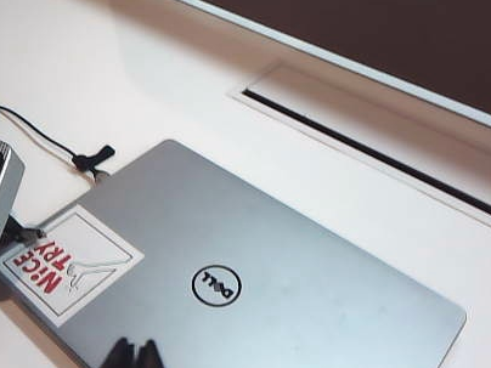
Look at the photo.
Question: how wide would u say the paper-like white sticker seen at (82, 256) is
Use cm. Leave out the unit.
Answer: 9.0

